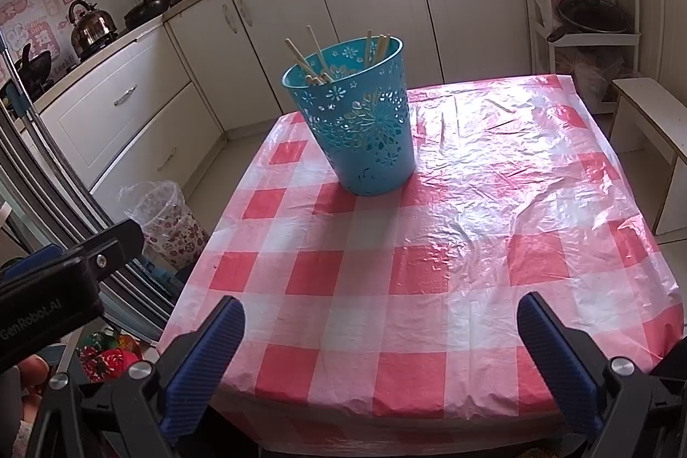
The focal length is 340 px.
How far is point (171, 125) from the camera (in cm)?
123.7
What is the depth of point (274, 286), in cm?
34.2
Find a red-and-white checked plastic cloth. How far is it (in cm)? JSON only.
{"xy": [382, 343], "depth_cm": 26.6}
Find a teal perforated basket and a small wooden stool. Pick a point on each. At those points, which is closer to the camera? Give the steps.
Teal perforated basket: at (355, 116), depth ≈ 32.3 cm
Small wooden stool: at (650, 113), depth ≈ 62.0 cm
Compare the depths: 32.3 < 62.0
Closer to the camera: teal perforated basket
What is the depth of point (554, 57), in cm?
92.2
